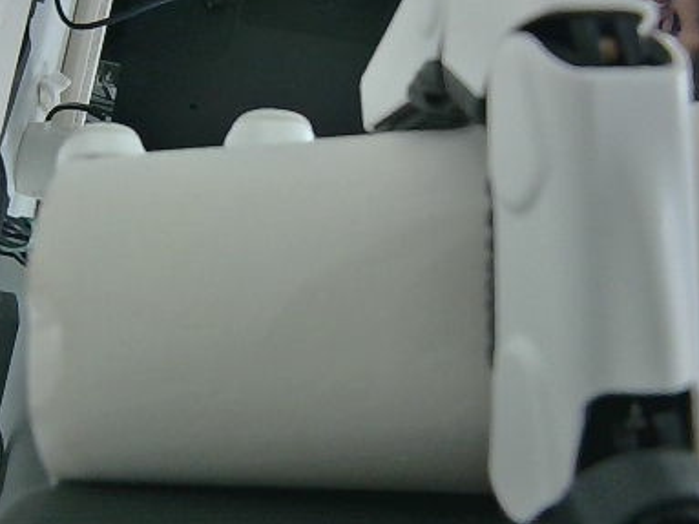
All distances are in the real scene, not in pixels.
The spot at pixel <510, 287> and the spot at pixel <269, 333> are 1.2 in apart.
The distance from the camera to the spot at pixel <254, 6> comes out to 28.6 in.
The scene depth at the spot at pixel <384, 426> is 4.1 in.
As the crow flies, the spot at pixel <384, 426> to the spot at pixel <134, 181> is 1.9 in.
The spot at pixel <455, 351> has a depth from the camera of 4.0 in.
